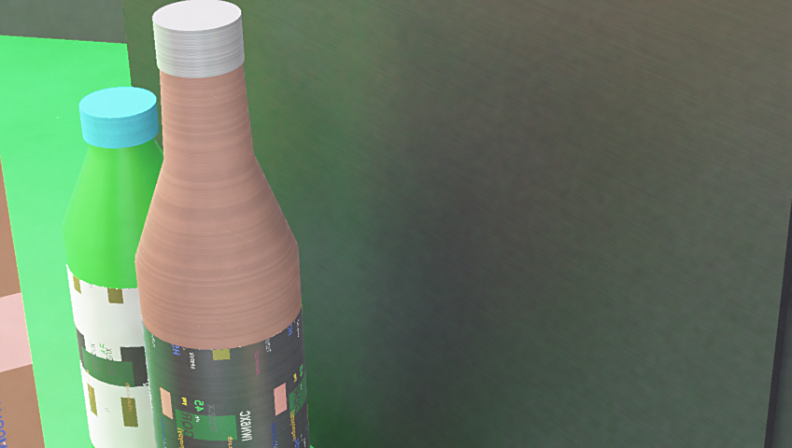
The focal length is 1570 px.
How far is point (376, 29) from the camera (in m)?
0.558
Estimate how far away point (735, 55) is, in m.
0.421
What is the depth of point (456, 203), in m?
0.551
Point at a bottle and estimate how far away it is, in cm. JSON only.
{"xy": [217, 255], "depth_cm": 55.0}
